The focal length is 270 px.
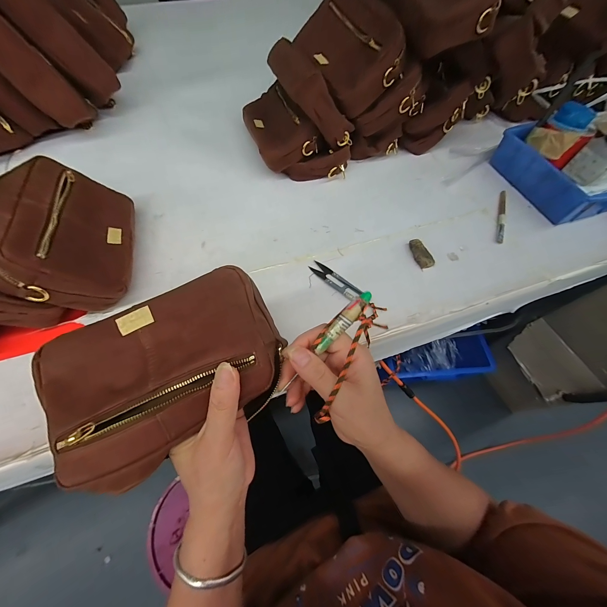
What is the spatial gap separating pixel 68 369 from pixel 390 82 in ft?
1.777

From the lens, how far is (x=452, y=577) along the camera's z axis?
0.209 meters

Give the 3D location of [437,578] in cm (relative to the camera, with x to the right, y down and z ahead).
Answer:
(10.6, 21.7, 21.4)

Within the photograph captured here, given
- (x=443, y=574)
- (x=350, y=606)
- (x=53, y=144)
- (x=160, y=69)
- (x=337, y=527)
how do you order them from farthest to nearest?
(x=160, y=69) → (x=53, y=144) → (x=337, y=527) → (x=350, y=606) → (x=443, y=574)

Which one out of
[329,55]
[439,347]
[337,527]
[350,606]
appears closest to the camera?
[350,606]

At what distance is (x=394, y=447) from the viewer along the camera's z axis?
0.242 m

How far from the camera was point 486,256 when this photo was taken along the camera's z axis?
436 mm

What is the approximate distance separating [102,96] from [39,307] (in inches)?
20.04

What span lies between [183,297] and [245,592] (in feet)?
1.257

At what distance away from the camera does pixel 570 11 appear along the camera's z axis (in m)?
0.542

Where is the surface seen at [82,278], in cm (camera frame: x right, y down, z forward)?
(-25.7, -3.0, 31.5)

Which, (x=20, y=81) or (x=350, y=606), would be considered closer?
(x=350, y=606)

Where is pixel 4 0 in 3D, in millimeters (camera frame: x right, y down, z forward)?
(-485, -492, 439)

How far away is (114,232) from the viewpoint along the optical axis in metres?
0.379

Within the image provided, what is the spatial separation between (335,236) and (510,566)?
1.427ft

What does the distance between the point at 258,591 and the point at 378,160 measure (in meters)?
0.693

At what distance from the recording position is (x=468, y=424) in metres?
1.104

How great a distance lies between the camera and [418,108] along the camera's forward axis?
1.572 feet

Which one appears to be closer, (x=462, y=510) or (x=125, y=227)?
(x=462, y=510)

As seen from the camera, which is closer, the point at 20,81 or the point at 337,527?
the point at 337,527

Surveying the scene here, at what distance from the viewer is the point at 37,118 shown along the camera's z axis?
0.515 m

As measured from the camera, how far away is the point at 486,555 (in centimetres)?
27.4

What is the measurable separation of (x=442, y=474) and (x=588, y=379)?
0.765 meters
